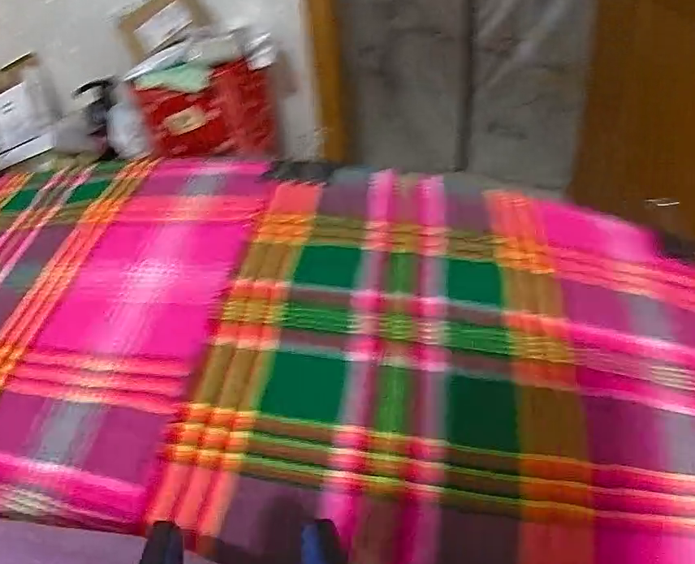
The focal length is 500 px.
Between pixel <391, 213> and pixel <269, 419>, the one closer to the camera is pixel <269, 419>.
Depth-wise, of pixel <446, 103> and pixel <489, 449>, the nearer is pixel <489, 449>.
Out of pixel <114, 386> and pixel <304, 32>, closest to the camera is pixel <114, 386>.
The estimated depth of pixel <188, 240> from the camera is 0.290 m.
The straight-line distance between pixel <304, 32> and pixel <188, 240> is 1.101 m.
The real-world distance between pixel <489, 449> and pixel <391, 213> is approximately 0.164 m.
